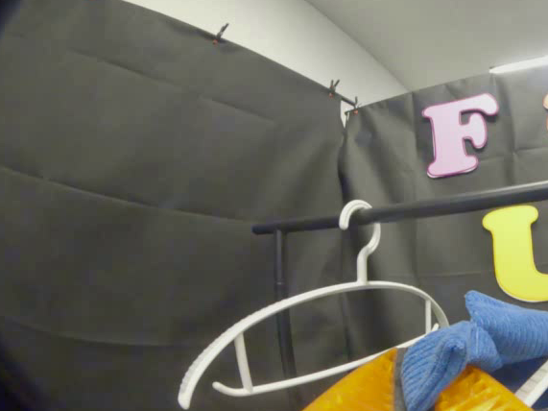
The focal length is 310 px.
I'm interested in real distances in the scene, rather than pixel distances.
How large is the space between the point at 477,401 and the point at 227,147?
0.98 meters

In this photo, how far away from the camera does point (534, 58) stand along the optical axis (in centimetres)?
166.4

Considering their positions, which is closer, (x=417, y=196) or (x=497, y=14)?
(x=417, y=196)

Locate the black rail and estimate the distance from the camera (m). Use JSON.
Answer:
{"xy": [538, 185], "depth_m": 0.168}

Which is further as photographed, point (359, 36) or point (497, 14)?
point (359, 36)

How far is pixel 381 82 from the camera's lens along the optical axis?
2.13 metres

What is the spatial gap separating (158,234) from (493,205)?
781mm

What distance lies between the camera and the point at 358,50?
201.1 cm

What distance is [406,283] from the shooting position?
2.876 ft

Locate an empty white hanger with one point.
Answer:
[308, 329]

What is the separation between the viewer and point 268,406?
2.537 feet

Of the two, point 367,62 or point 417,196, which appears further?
point 367,62

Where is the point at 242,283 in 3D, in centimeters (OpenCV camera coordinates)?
(-10.7, 25.4, 88.4)

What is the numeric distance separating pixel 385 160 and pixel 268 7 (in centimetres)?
128.2

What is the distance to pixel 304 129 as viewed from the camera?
1.18 meters

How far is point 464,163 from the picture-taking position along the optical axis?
0.83m

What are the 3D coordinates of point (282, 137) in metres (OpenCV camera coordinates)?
(0.023, -0.278, 1.116)

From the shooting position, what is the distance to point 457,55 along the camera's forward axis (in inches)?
79.08

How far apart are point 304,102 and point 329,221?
40.40 inches
